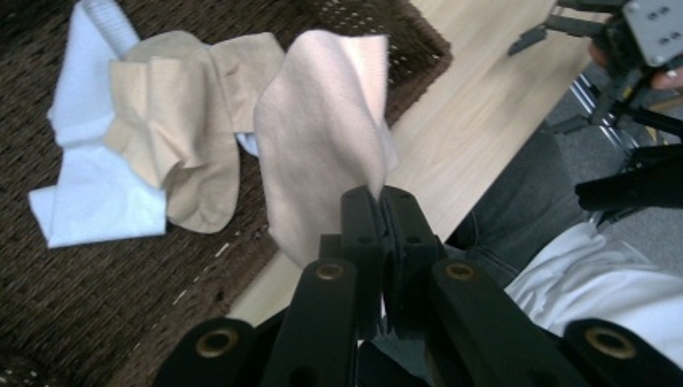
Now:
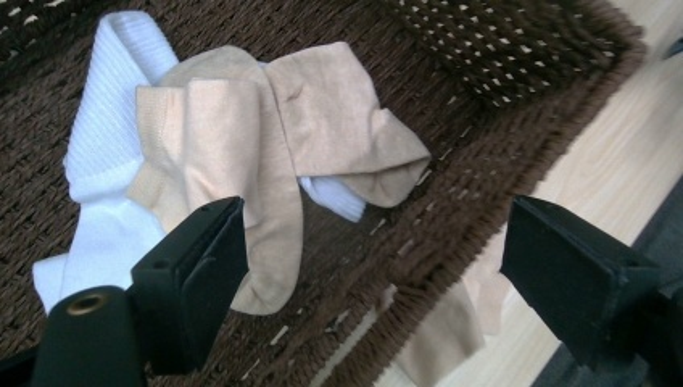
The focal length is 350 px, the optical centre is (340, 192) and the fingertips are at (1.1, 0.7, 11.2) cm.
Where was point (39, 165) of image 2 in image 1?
[26, 117]
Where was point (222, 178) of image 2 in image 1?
[177, 131]
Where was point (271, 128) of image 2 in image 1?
[214, 96]
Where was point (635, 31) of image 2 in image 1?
[445, 45]
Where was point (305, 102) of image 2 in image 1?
[240, 77]
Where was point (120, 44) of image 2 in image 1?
[92, 24]
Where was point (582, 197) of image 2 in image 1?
[452, 155]
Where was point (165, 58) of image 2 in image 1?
[128, 36]
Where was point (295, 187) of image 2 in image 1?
[233, 141]
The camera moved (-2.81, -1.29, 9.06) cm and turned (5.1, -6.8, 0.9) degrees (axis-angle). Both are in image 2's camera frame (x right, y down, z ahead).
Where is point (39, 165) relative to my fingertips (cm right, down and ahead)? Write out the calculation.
Same point in image 1: (26, 117)
Lens distortion: small
With the camera's turn undone = (26, 117) rotated by (-5.1, 6.8, -0.9) degrees = (97, 158)
Shift in x = 97 − 39 = 58 px
Pixels from centre = 97 − 340 = -243 px
Depth = (focal length × move right − pixels from centre × move ahead) ÷ shift = (350 × (-2.81) − (-243) × 9.06) ÷ 58 = (-983.5 − (-2201.58)) ÷ 58 = 1218.08 ÷ 58 = 21.0 cm
Right of the camera ≈ -18.3 cm
Down from the camera ≈ -1.7 cm
From the fingertips = (right, down, depth) − fingertips = (-18.3, -1.7, 21.0) − (1.1, 0.7, 11.2) = (-19.4, -2.4, 9.8) cm
Between the fingers? no
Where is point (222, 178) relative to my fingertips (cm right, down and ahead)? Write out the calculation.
Same point in image 1: (177, 131)
Lens distortion: small, but there's too little parallax to triangulate reliably
Estimated depth ≈ 18.4 cm
Right of the camera = (x − centre x) × depth ÷ focal length = (222 − 340) × 18.4 ÷ 350 = -6.2 cm
Down from the camera = (y − centre y) × depth ÷ focal length = (178 − 192) × 18.4 ÷ 350 = -0.7 cm
From the fingertips = (right, down, depth) − fingertips = (-6.2, -0.7, 18.4) − (1.1, 0.7, 11.2) = (-7.3, -1.4, 7.2) cm
Between the fingers? no
